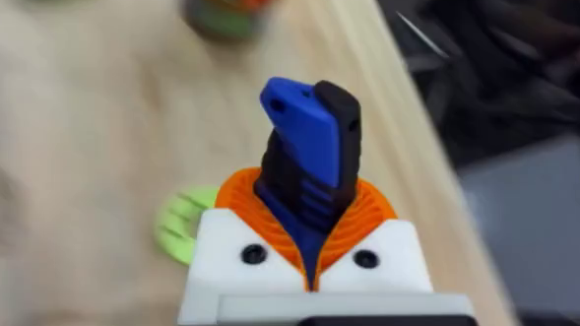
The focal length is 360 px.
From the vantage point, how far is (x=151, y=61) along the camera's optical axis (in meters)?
0.45

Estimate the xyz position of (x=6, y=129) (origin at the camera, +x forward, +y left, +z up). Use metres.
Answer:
(0.376, 0.288, 0.034)

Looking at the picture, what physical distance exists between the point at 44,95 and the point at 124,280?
21.8 cm

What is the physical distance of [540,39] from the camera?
1.15 metres

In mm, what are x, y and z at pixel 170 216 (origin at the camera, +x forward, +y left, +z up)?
(397, 129, -58)

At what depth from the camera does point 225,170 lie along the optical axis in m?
0.44

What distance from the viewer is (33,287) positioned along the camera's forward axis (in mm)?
345

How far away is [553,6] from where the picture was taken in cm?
109.7

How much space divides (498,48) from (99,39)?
1286 mm

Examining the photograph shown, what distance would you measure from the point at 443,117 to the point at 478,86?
20.8 centimetres

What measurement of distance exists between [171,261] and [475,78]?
140.3cm

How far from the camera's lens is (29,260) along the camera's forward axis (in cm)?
35.0

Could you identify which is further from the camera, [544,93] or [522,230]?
[544,93]

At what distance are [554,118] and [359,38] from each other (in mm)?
1692

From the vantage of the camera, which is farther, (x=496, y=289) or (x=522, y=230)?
(x=522, y=230)

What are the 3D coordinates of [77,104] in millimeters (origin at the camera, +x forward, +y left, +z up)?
(406, 235, 65)

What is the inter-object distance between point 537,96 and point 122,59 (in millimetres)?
1974

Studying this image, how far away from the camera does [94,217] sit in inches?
14.93

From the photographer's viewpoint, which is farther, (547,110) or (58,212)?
(547,110)

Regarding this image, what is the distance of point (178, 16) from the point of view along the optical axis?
48.4 cm

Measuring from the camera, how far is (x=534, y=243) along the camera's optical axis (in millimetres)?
1239

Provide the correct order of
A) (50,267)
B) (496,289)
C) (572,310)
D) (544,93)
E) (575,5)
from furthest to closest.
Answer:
(544,93), (572,310), (575,5), (496,289), (50,267)

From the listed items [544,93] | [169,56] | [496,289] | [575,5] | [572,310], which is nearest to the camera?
[169,56]
